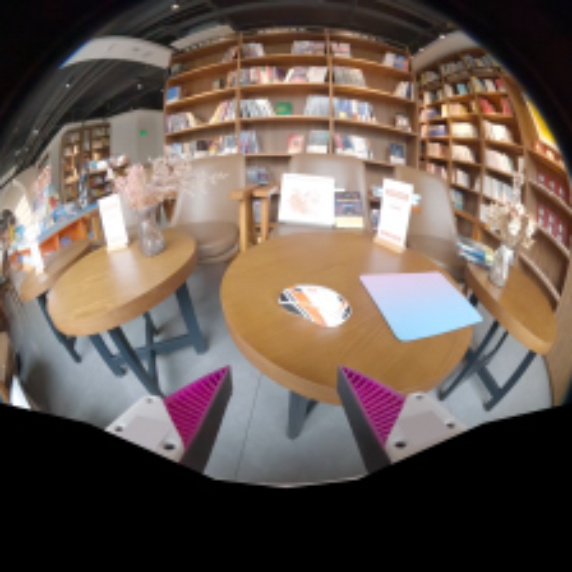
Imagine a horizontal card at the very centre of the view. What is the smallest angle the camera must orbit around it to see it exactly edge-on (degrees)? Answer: 33°.
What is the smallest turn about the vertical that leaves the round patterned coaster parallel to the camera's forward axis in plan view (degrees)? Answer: 60°.
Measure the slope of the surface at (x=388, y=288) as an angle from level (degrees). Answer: 2°.
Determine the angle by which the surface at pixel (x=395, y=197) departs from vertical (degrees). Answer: 0°.
